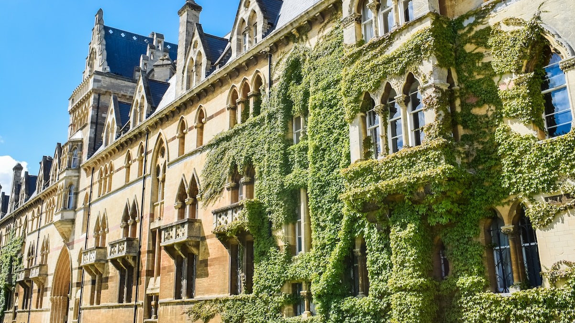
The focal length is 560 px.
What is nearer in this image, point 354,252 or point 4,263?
point 354,252

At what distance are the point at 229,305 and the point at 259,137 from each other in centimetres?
725

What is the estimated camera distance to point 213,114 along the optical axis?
28.6 meters

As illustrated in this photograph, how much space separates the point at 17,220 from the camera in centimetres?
6207

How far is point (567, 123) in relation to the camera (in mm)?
14326

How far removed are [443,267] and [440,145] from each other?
359 cm

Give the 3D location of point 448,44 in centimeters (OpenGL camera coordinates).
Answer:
(481, 351, -1684)

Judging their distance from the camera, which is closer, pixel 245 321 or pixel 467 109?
pixel 467 109

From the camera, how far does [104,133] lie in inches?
1703

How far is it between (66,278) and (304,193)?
32307 mm

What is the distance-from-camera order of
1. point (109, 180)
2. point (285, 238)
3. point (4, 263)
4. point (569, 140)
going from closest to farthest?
1. point (569, 140)
2. point (285, 238)
3. point (109, 180)
4. point (4, 263)

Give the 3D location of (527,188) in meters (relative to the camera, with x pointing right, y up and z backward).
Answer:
(6.03, -0.68, -14.27)

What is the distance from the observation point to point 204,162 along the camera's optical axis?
92.6 feet

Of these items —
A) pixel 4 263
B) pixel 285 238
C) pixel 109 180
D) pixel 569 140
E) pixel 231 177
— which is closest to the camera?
pixel 569 140

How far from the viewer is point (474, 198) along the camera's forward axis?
1544 cm

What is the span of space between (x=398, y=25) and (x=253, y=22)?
11.1 m

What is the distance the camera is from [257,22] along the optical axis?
26833 mm

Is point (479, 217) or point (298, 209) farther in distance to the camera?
point (298, 209)

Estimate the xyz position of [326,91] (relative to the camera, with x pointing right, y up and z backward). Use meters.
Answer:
(1.44, 2.62, -20.85)

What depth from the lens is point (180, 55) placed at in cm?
3335

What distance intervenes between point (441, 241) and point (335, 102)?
21.3 feet

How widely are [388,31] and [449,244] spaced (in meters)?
7.31

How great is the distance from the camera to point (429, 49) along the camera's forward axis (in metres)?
16.6
